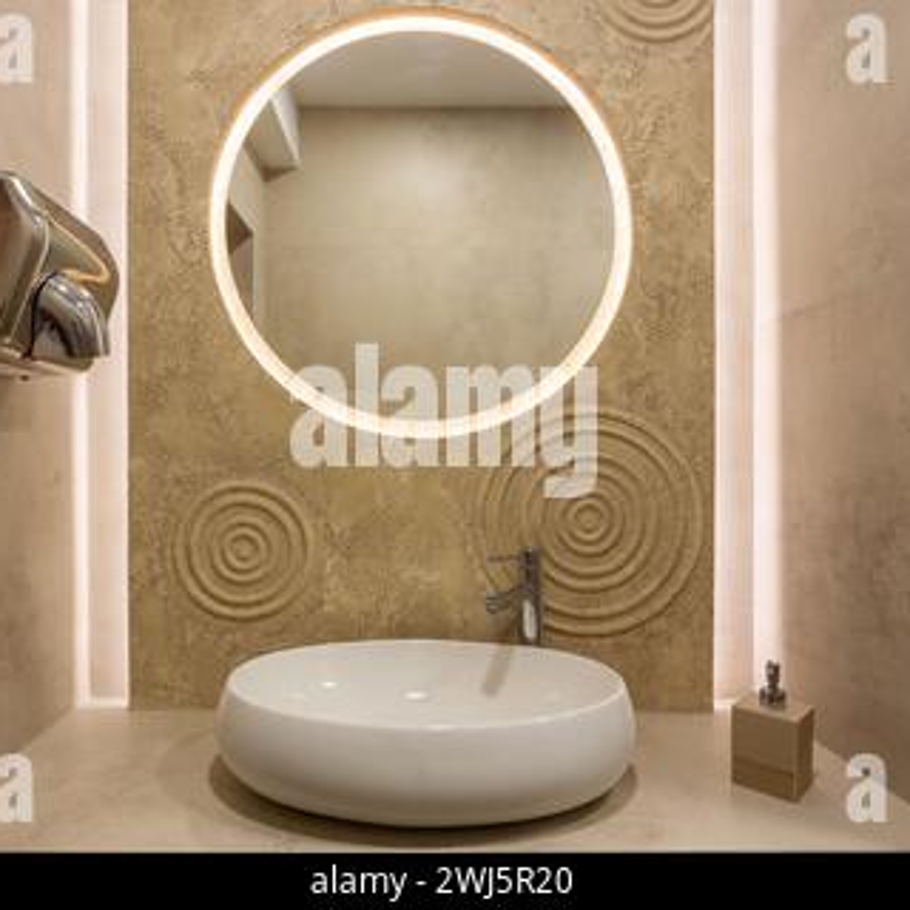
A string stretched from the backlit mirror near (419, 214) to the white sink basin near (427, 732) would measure 0.86 metres.
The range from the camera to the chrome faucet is 1.45 metres.
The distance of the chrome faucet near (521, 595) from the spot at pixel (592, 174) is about 0.69 metres.
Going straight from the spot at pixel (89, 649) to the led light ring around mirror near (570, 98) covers 1.21 metres.
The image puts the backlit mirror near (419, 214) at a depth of 1.51 metres.
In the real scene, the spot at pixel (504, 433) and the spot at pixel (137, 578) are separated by 0.64 metres, point to point.
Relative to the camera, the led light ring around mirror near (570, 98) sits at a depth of 1.51 metres.
